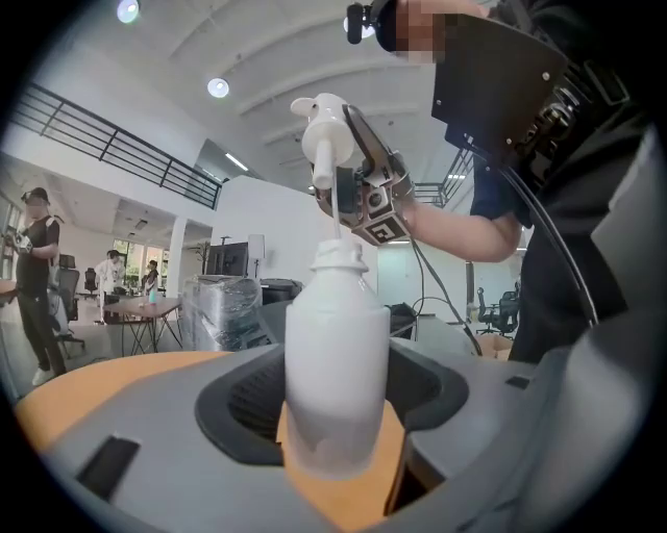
Prompt: What's the depth to the spot at pixel (458, 203)? Measure in centimetres. Number only.
Response: 329

Prompt: Depth to the spot at pixel (265, 301), please. Measure in centimetres. Number only.
Response: 223

Prompt: distance from camera to the spot at pixel (201, 226)? Measure in centimetres. Number only.
Response: 453

